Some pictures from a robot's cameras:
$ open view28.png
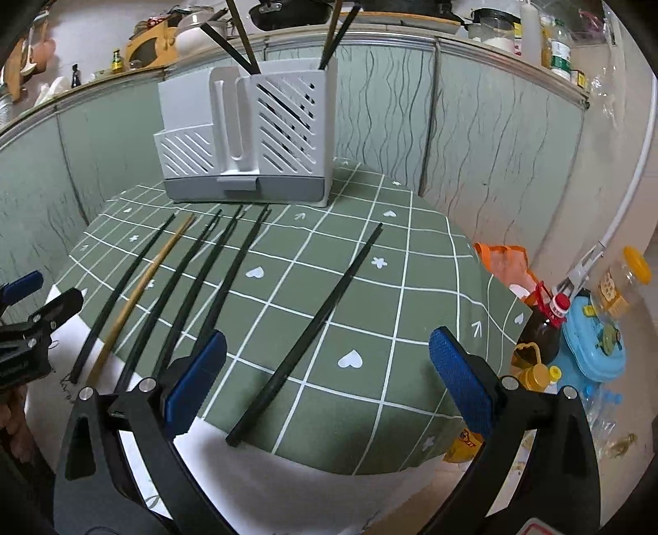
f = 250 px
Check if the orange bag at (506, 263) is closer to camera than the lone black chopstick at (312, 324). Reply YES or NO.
NO
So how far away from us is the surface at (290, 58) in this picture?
Roughly 499 millimetres.
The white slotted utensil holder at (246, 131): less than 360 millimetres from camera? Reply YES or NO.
YES
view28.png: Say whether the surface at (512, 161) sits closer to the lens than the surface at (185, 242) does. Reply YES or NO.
NO
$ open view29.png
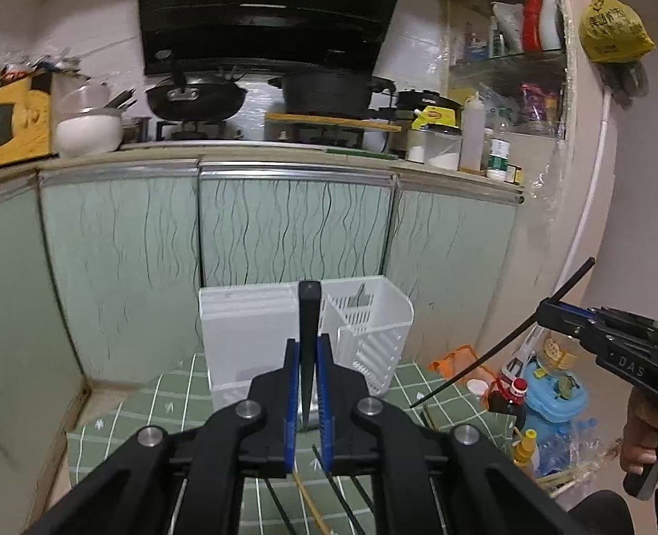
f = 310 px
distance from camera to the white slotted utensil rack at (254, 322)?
It's 304 millimetres away.
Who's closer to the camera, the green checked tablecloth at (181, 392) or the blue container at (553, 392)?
The green checked tablecloth is closer to the camera.
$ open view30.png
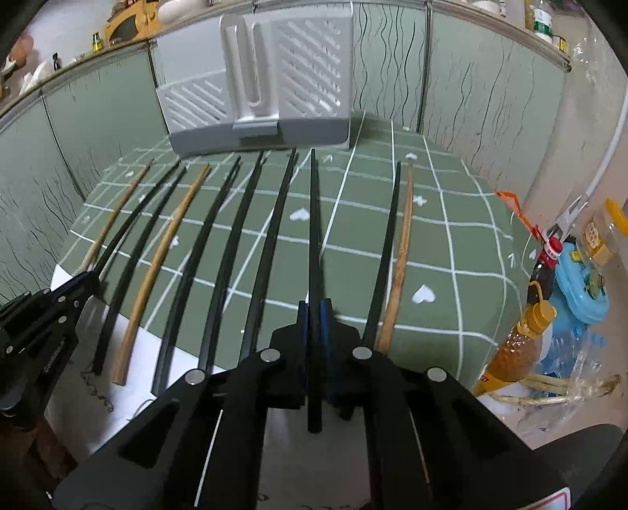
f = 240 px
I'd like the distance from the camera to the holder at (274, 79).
Maybe 207 millimetres.
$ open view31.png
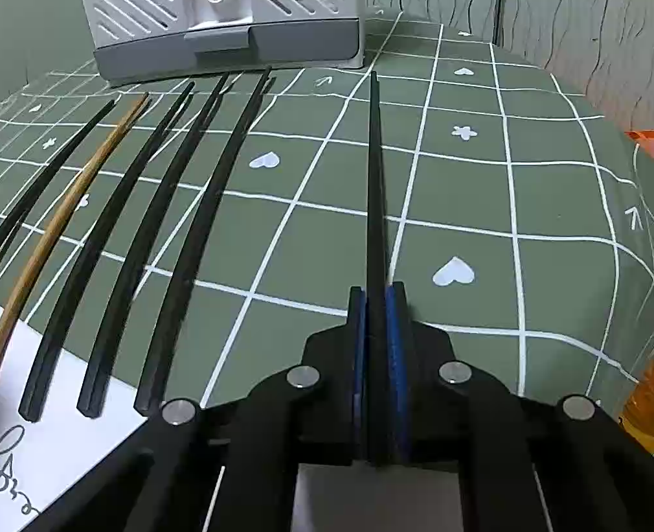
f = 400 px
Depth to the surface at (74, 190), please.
Estimated at 188 millimetres.
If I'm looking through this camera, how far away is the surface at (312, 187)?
Close to 180 millimetres.
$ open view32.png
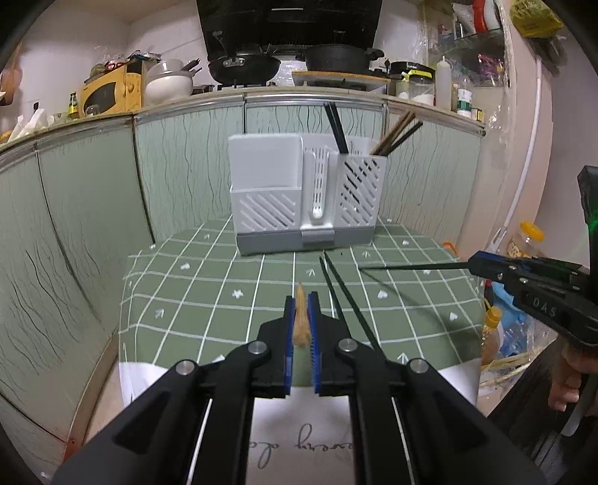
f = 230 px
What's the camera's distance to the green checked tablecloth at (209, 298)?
278 millimetres.
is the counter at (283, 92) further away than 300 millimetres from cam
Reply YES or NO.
YES
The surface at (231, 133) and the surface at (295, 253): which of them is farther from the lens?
The surface at (231, 133) is more distant.
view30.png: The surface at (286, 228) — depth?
181 millimetres or so.
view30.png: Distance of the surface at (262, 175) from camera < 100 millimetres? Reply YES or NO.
NO
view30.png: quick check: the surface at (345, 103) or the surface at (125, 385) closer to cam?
The surface at (125, 385) is nearer the lens.
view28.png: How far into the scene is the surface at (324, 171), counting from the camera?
It's roughly 273 millimetres from the lens.
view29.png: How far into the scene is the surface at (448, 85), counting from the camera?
Estimated at 1145 millimetres.
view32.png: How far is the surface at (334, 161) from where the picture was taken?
The camera is 312 millimetres from the surface at (334, 161).
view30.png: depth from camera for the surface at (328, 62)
That's 188 millimetres.
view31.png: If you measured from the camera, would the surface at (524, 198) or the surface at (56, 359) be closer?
The surface at (56, 359), it seems.
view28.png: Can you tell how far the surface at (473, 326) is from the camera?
Approximately 173 millimetres.
